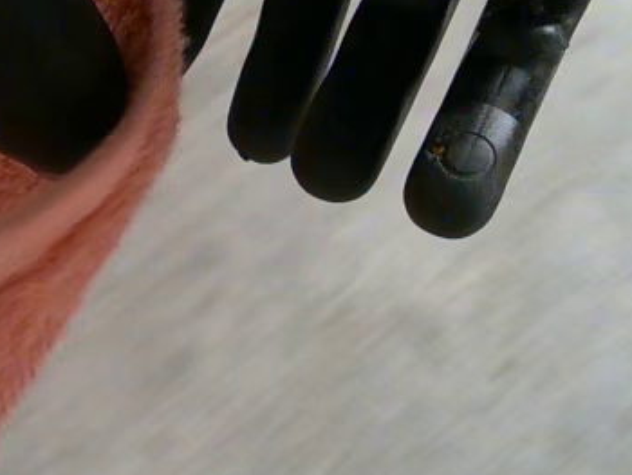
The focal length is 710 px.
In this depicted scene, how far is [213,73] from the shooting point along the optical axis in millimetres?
619

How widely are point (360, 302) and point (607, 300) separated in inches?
8.19

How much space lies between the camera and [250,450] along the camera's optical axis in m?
0.554

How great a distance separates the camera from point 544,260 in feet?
2.044

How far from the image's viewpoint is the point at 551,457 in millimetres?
587

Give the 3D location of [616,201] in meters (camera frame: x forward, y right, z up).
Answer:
(0.645, 0.258, 0.032)

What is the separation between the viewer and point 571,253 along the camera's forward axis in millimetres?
628

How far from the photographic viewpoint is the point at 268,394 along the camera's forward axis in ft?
1.855

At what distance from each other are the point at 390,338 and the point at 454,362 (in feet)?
0.177

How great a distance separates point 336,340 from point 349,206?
112 mm

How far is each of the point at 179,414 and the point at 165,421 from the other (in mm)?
12

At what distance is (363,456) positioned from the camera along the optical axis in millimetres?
566

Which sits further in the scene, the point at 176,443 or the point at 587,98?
the point at 587,98

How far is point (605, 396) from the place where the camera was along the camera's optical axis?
60.4 cm

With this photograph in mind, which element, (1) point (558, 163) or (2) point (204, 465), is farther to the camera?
(1) point (558, 163)

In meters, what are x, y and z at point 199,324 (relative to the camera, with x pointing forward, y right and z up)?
(0.569, -0.094, -0.070)

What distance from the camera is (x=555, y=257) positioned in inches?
24.62

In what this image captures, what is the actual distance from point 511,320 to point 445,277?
0.064m

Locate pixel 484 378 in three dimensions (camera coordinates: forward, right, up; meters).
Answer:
(0.593, 0.134, -0.113)

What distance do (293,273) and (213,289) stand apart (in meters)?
0.067
